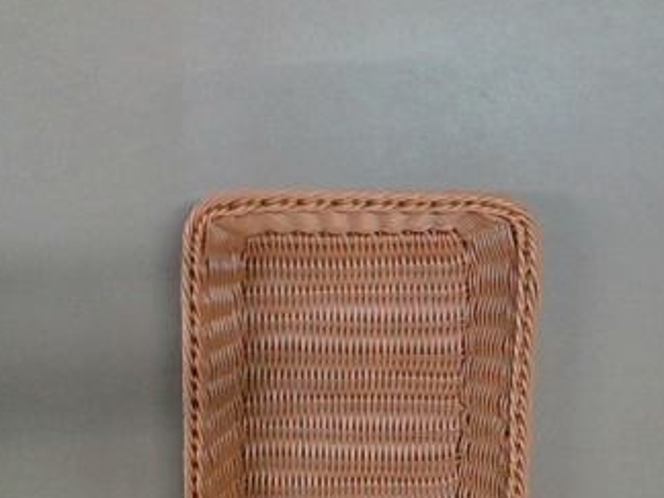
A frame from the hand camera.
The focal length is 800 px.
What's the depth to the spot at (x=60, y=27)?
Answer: It's roughly 57.6 centimetres from the lens.
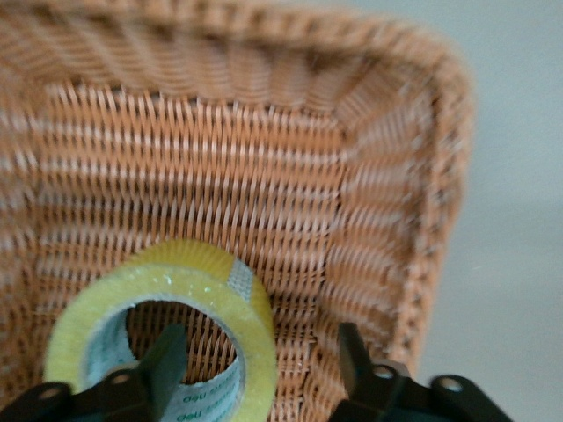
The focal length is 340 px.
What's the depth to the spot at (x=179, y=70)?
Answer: It's roughly 17.1 centimetres from the lens.
